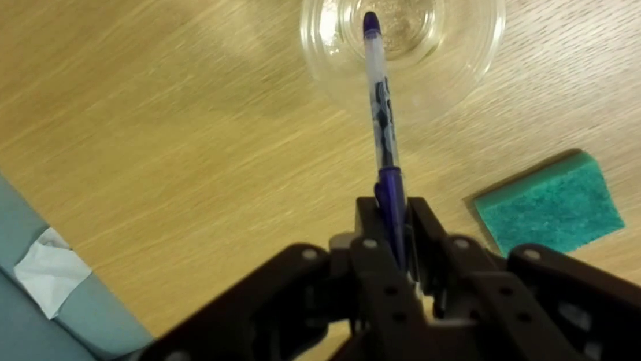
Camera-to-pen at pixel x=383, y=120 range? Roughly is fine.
162 millimetres
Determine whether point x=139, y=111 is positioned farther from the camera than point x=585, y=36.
yep
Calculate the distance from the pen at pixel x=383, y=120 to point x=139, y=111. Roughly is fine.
213 millimetres
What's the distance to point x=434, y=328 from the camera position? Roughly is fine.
91 millimetres
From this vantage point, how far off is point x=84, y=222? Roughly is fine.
352 millimetres
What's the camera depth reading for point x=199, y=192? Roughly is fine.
330 millimetres
